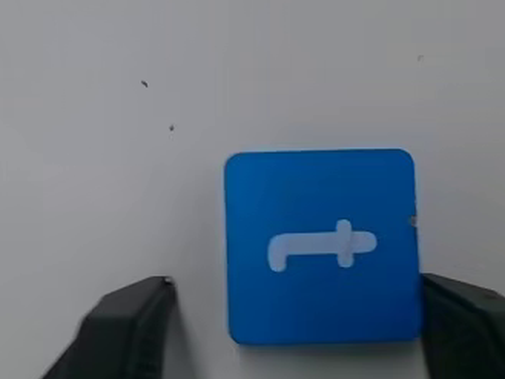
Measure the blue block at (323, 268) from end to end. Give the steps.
True span ≈ 3.0 cm
Edge pixels: (320, 152), (325, 341)
Span in the image = sqrt((325 - 320)^2 + (341 - 152)^2) = 189 px
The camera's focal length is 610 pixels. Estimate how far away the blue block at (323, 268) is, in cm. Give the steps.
Depth = focal length * true span / span in the image = 610 * 3.0 / 189 = 9.7 cm
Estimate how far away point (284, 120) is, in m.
0.11
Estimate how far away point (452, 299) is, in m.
0.09
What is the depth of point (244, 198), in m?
0.10
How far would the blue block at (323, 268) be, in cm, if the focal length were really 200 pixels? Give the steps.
Depth = focal length * true span / span in the image = 200 * 3.0 / 189 = 3.2 cm
